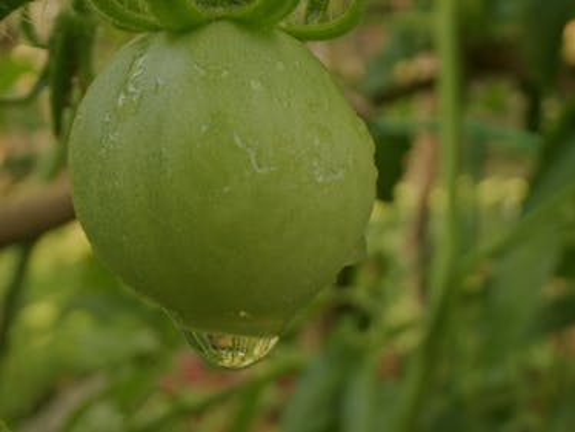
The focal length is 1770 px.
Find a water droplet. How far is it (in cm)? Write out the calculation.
Position in the image: (229, 348)
Edge pixels: (186, 340), (269, 351)
Span in the image = sqrt((269 - 186)^2 + (351 - 340)^2) = 84 px
True span: about 1.1 cm
Distance from the camera = focal length * true span / span in the image = 1770 * 1.1 / 84 = 23.2 cm
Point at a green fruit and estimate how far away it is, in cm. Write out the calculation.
Position in the image: (220, 176)
Edge pixels: (125, 49), (312, 292)
Span in the image = sqrt((312 - 125)^2 + (292 - 49)^2) = 307 px
True span: about 3.7 cm
Distance from the camera = focal length * true span / span in the image = 1770 * 3.7 / 307 = 21.3 cm
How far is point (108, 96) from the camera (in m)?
0.216
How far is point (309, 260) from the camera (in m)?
0.219
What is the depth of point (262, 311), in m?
0.220
